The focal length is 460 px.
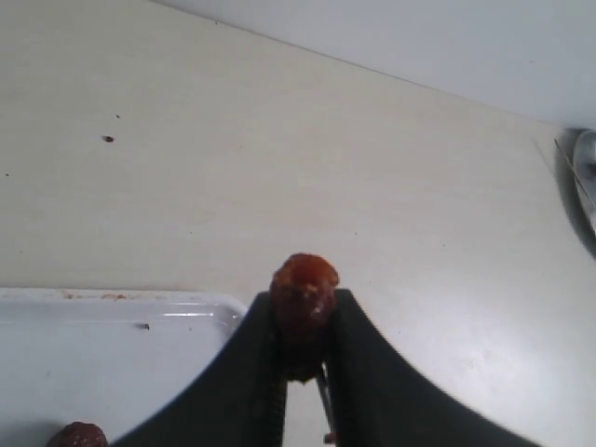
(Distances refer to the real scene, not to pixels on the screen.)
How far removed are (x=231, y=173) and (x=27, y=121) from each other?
126 mm

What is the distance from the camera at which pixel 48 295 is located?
23.8cm

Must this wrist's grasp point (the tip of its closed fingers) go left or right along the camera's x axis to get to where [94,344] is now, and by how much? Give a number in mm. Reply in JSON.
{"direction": "left", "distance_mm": 111}

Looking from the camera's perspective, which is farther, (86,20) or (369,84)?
(369,84)

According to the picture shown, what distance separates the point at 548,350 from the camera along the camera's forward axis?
1.575 feet

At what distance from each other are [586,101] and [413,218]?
1.027ft

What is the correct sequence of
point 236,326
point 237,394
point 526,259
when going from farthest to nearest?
point 526,259, point 236,326, point 237,394

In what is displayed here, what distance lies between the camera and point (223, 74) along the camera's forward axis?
346 mm

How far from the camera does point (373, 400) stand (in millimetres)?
69

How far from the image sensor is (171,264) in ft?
0.938

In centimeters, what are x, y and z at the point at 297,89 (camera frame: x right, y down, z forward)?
(0.1, -9.4, 38.3)

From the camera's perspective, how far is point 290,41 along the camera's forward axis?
389 mm

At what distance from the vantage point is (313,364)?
0.344 ft

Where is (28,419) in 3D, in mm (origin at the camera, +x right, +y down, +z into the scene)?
(-131, 106, 226)

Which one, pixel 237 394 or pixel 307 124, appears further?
pixel 307 124

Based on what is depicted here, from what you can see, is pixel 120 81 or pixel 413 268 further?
pixel 413 268

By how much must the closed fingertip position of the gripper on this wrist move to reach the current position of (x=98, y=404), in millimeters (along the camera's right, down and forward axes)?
(-106, 74, 124)

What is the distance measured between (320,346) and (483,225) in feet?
1.371

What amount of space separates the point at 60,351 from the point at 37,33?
186mm

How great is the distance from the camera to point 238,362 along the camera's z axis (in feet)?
0.272

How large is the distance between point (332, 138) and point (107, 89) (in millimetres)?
180

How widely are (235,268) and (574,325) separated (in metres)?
0.423

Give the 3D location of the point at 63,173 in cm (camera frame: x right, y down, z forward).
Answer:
(-13.3, -1.7, 26.6)

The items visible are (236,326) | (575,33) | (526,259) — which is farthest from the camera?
(526,259)

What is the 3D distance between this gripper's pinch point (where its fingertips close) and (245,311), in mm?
182

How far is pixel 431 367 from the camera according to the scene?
384 millimetres

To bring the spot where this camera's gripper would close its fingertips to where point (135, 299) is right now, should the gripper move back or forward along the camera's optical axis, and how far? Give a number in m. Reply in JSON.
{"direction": "forward", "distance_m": 0.141}
